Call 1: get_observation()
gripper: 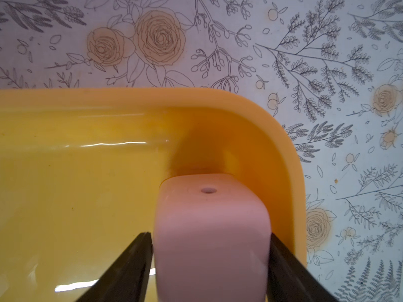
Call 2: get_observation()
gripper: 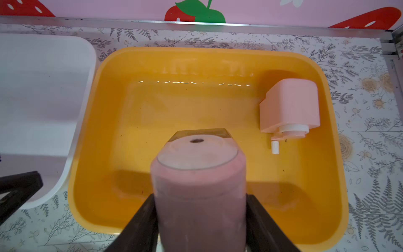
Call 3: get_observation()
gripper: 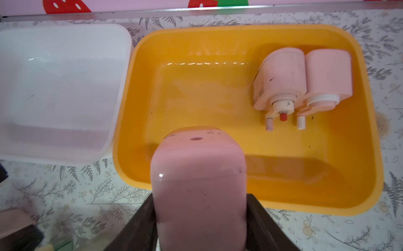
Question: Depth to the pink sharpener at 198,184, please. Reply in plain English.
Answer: In this image, the depth of the pink sharpener at 198,184 is roughly 7.1 centimetres.

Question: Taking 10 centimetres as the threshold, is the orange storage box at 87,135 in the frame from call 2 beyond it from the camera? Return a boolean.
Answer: true

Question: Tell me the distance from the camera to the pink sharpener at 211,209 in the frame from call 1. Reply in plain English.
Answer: Measured from the camera, the pink sharpener at 211,209 in the frame from call 1 is 7.3 centimetres away.

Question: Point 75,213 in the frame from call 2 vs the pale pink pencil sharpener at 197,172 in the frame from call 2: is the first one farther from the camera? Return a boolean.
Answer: true

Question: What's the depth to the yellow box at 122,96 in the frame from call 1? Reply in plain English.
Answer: The distance from the camera to the yellow box at 122,96 in the frame from call 1 is 6.9 centimetres.

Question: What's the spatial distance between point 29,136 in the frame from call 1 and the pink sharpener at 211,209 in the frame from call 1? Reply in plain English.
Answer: Between point 29,136 in the frame from call 1 and the pink sharpener at 211,209 in the frame from call 1, the distance is 14.2 centimetres.

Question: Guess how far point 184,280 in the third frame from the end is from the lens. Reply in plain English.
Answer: The distance from the camera to point 184,280 in the third frame from the end is 7.1 centimetres.

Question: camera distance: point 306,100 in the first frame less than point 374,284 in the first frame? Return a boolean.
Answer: true

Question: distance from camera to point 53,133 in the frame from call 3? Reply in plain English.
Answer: The camera is separated from point 53,133 in the frame from call 3 by 32.0 centimetres.

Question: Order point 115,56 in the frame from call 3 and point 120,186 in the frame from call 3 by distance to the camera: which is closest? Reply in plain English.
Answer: Between point 115,56 in the frame from call 3 and point 120,186 in the frame from call 3, the one closer to the camera is point 120,186 in the frame from call 3.

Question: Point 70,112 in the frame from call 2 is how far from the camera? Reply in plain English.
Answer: The depth of point 70,112 in the frame from call 2 is 28.7 centimetres.

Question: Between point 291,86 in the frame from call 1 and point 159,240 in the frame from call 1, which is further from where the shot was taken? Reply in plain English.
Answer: Of point 159,240 in the frame from call 1 and point 291,86 in the frame from call 1, the more distant from the viewpoint is point 291,86 in the frame from call 1.

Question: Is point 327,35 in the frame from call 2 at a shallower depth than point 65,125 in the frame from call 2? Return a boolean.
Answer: false

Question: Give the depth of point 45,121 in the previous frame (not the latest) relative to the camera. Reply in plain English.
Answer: The depth of point 45,121 in the previous frame (not the latest) is 28.4 centimetres.

